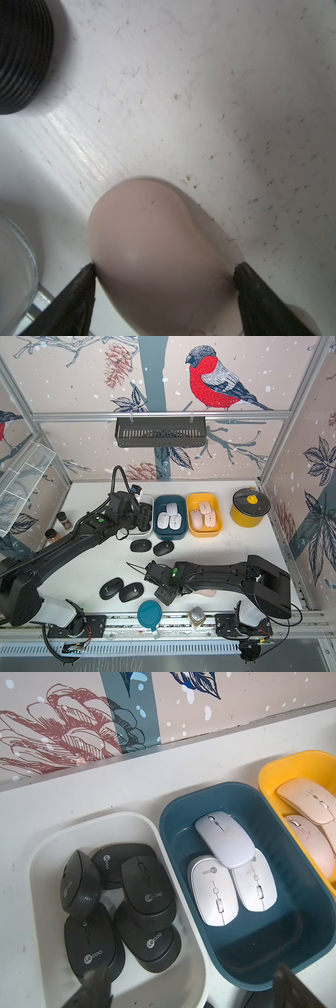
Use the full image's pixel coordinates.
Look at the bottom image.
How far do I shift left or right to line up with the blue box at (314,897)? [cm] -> right by 16.1
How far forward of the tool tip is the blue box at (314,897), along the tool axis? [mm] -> 159
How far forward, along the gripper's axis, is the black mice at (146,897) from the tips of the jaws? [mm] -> 135
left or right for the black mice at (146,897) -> left
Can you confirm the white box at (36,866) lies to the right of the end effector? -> No
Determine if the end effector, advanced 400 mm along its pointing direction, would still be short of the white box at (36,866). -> No
